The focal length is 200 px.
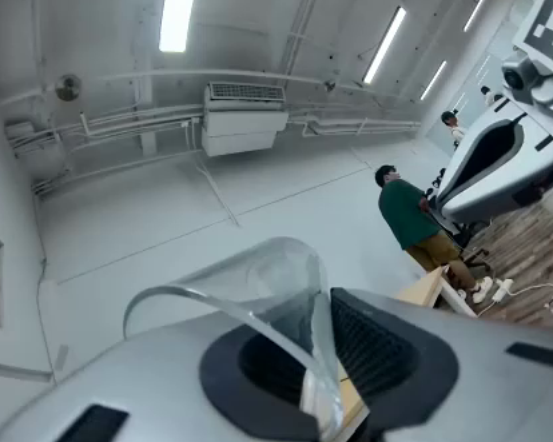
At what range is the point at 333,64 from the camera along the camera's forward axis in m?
2.68

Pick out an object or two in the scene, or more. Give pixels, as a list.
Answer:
- cup (255, 285)

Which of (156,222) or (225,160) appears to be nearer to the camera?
(156,222)

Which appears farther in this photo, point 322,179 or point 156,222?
point 322,179

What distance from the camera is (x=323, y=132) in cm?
274.0

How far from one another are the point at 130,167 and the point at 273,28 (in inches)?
87.10

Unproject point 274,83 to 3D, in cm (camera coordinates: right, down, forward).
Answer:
(-8.8, -179.5, 230.9)

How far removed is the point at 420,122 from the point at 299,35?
16.688 ft

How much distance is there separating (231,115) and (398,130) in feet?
14.38

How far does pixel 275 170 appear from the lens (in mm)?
2586

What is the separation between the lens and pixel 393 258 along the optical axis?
7.109 feet

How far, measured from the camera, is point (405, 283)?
198.9 cm

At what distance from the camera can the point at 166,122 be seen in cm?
183.6

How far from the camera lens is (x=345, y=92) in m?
3.61

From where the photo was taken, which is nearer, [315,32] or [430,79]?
[315,32]

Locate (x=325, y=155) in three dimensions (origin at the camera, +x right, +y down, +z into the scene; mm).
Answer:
(774, -1061, 3082)

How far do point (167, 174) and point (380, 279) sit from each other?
2.55 m

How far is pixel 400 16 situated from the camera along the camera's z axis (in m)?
1.52
